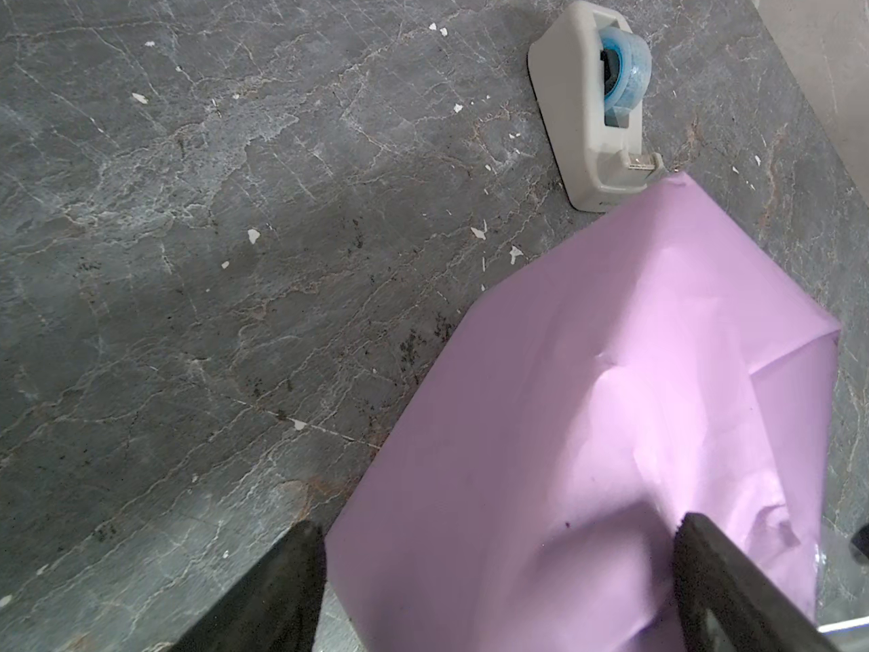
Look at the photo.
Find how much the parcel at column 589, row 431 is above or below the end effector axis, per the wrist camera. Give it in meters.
Just 0.024 metres up.
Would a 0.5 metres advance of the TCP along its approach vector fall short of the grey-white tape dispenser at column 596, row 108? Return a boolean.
False
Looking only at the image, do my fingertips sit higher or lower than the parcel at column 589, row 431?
In the image, the fingertips appear lower than the parcel at column 589, row 431.
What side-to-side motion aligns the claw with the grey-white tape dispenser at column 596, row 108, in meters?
Maybe 0.063 metres right.
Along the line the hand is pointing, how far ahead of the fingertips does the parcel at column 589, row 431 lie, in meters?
0.007 metres more.
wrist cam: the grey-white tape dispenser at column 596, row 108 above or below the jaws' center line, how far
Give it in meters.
It's 0.056 metres up.
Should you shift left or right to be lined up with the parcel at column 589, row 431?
The answer is right.
